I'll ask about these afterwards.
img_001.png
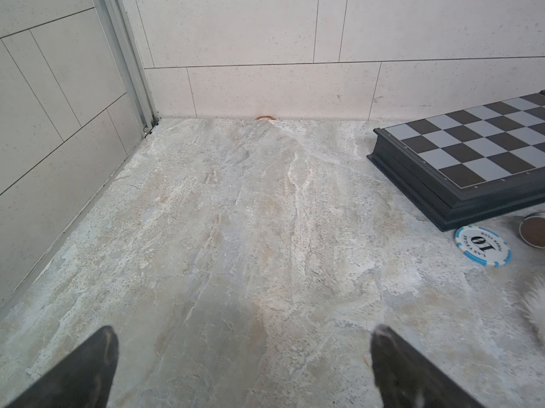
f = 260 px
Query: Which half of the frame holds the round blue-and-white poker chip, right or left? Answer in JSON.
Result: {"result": "right"}
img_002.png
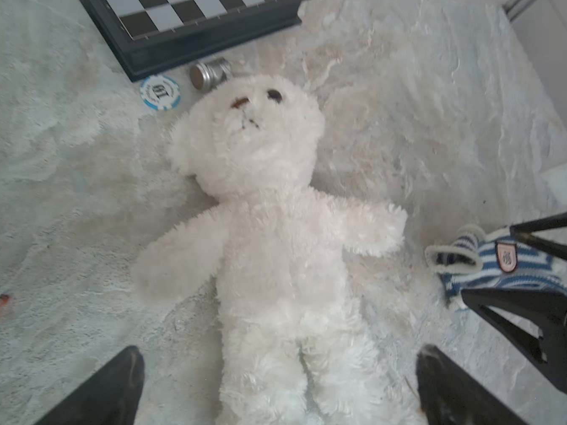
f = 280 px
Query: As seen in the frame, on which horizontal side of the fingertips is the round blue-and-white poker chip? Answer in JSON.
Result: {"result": "left"}
